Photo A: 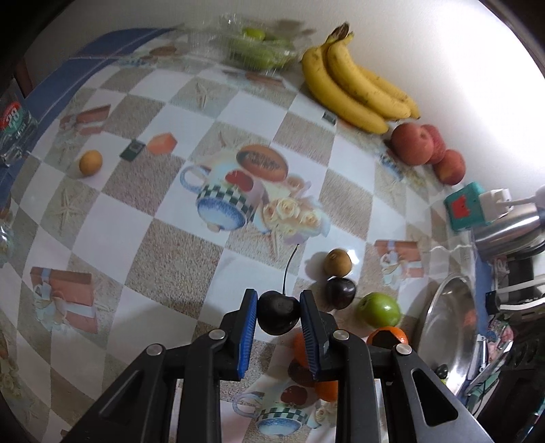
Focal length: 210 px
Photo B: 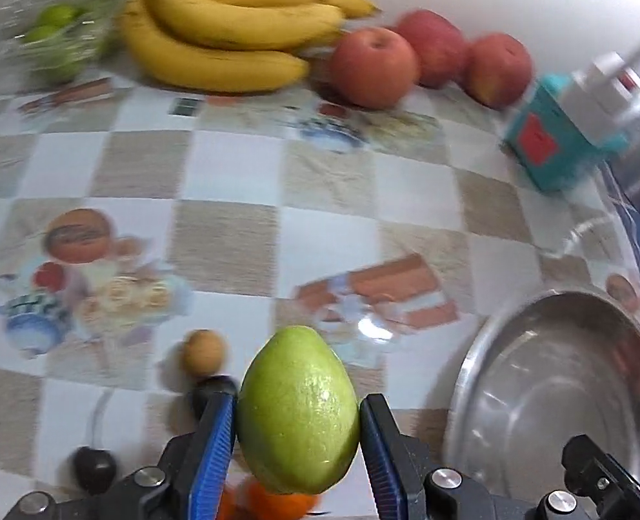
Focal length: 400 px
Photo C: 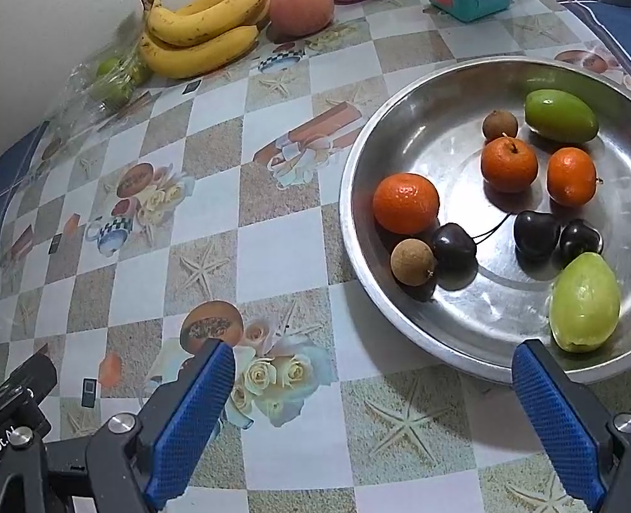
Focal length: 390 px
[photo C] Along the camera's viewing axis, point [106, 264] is 34 cm out.
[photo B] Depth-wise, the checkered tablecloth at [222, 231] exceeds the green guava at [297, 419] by 15 cm.
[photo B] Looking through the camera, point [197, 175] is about 26 cm away.
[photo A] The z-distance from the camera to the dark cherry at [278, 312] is 11 cm.
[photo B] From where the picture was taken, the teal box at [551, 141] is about 29 cm away.
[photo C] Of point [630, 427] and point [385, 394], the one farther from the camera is point [385, 394].
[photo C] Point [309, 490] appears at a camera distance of 19 cm.
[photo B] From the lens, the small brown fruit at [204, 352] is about 19 cm away.
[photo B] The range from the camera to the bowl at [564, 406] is 23 cm.
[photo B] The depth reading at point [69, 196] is 24 cm.
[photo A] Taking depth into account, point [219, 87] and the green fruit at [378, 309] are 31 cm apart.
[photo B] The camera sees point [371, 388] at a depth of 22 cm.
